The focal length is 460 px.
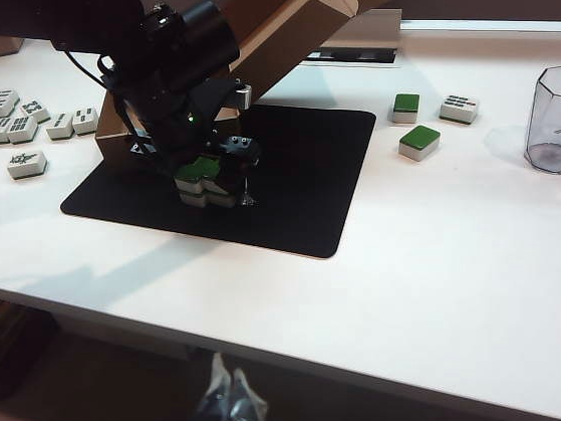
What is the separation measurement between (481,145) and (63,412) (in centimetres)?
116.4

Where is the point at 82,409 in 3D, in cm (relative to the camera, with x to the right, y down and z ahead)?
(-50.7, 51.0, 117.3)

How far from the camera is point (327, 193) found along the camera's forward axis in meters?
0.557

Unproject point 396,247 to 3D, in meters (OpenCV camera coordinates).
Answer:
(0.123, 0.039, 0.487)

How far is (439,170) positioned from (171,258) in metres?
0.341

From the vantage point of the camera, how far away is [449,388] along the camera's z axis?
0.376 m

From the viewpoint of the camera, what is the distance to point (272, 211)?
0.543m

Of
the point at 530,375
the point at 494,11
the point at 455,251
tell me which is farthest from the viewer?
the point at 494,11

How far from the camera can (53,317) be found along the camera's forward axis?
1.357 m

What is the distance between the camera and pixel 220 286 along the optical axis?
47.2 centimetres

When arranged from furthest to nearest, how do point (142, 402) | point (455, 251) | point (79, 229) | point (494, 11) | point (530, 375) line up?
point (142, 402) > point (494, 11) > point (79, 229) > point (455, 251) > point (530, 375)

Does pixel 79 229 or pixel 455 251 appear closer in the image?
pixel 455 251

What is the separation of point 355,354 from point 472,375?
95 millimetres

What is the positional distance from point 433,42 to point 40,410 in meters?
1.263

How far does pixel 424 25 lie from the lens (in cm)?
86.9

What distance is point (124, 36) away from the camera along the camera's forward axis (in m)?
0.362

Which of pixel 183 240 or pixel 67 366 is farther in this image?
pixel 67 366

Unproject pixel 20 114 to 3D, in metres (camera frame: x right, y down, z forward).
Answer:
(-0.452, -0.168, 0.788)

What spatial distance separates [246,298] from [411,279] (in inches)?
6.53

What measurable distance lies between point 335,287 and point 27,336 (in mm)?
1137

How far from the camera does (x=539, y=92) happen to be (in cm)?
50.2

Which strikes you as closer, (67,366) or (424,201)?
(424,201)

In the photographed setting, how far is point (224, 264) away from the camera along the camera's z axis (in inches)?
19.41
